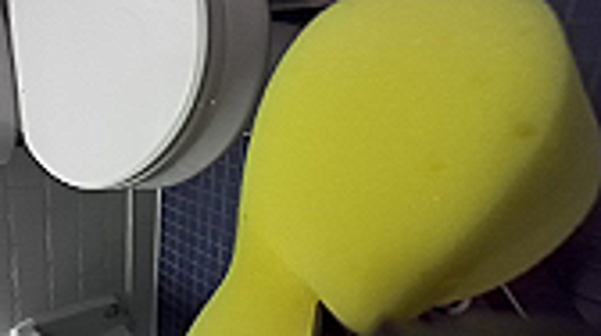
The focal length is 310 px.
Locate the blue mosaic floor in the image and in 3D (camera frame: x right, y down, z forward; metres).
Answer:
(198, 223), at (-0.316, 0.178, 1.056)

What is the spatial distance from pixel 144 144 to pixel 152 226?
91.8cm

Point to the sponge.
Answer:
[402,162]

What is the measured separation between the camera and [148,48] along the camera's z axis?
33.4 cm

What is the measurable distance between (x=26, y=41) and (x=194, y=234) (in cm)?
72.5

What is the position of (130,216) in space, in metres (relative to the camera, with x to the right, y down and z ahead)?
(-0.565, 0.159, 1.091)

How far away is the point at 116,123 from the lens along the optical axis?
15.10 inches

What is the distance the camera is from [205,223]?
1.032 m

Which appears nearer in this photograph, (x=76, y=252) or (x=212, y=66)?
(x=212, y=66)

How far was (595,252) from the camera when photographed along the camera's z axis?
0.489m

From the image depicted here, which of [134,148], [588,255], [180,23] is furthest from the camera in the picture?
[588,255]

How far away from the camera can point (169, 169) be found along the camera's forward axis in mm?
400

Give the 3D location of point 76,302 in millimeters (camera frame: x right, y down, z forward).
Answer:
(-688, 421, 992)

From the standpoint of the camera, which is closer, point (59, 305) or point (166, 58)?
point (166, 58)

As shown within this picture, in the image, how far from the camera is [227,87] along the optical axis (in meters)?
0.329

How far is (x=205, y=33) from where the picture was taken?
0.292 m

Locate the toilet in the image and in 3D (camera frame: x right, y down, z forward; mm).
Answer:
(227,87), at (-68, -88, 329)

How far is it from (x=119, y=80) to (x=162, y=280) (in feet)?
3.440

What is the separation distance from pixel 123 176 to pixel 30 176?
0.635 metres

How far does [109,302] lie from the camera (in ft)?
3.488
